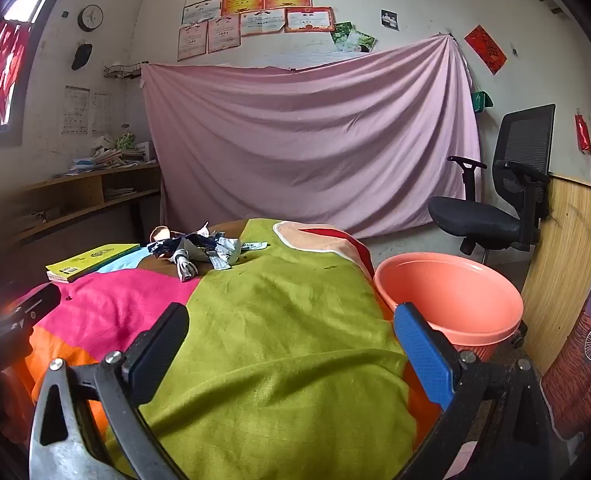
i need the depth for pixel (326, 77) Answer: 102.4 cm.
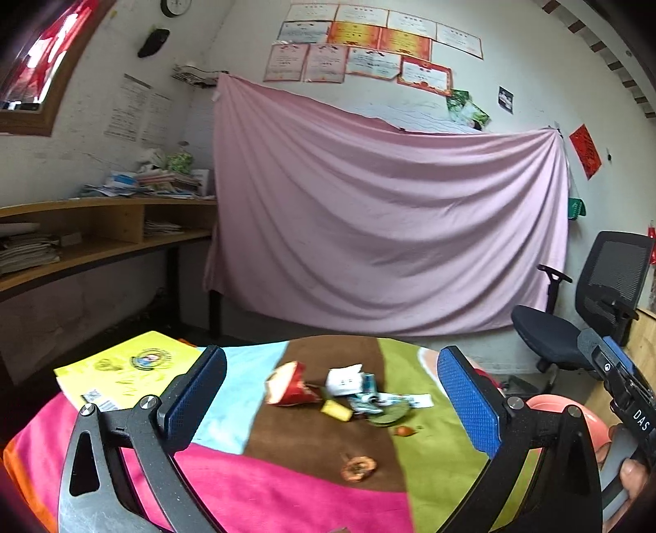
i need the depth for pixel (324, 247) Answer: 107.1 cm.
